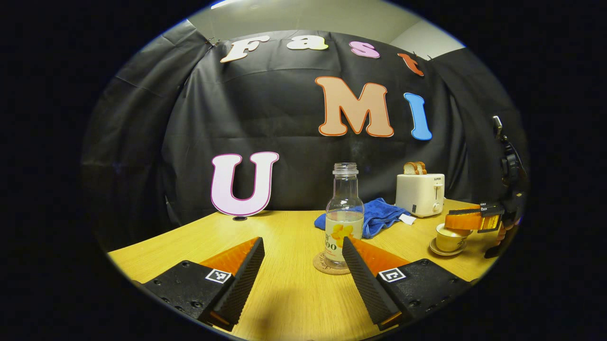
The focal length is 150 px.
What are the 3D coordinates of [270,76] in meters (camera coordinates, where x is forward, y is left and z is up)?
(0.602, 0.170, 0.545)

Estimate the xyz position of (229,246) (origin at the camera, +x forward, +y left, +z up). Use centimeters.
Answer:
(28.7, 17.4, -19.3)

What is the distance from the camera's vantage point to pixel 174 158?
21.95 inches

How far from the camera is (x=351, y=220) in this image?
7.58 inches

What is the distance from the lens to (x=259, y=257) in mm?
114

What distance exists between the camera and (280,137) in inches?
25.33

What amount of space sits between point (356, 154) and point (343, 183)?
0.482m

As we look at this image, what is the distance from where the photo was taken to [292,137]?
25.21 inches

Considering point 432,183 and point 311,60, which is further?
point 311,60

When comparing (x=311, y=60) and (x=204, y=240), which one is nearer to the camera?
(x=204, y=240)

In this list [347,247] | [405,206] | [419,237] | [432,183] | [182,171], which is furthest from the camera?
[182,171]

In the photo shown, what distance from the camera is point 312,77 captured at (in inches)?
23.46

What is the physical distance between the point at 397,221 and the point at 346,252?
42.2cm

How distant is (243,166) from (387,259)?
2.226ft

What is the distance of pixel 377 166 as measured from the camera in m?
0.657

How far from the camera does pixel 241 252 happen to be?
102 millimetres

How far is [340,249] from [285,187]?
1.618 feet
